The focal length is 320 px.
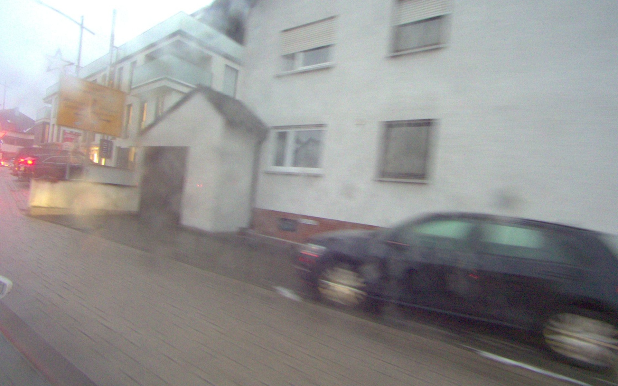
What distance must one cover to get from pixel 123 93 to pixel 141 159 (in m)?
2.13

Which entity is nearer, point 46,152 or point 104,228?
point 104,228

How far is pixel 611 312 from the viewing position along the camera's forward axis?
11.0 ft

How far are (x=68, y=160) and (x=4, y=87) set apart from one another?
26.8 ft

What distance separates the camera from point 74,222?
8179 mm

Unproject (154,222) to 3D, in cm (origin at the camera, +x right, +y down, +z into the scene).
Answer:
(-471, 60, 963)

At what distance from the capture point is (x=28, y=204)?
10480mm

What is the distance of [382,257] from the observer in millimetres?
4024

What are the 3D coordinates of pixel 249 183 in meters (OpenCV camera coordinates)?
(-1.82, -0.53, 9.50)

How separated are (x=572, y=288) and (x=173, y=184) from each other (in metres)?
9.61

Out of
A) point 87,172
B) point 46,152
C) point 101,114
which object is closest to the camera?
point 46,152

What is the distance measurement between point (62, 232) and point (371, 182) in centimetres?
688

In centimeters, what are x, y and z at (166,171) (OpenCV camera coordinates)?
(-455, -93, 1005)

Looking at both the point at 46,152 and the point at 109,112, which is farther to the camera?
the point at 109,112

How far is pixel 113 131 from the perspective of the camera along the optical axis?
1041 centimetres

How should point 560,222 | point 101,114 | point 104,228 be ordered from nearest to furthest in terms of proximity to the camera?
point 560,222, point 104,228, point 101,114

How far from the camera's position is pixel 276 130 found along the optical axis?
943 cm

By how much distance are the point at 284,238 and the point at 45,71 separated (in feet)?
26.6

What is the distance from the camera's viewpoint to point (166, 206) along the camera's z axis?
993 cm

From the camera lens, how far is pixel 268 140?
948 cm

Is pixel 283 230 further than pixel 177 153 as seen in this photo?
No

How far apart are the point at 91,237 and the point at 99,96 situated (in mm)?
5586

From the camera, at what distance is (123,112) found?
10.6 meters
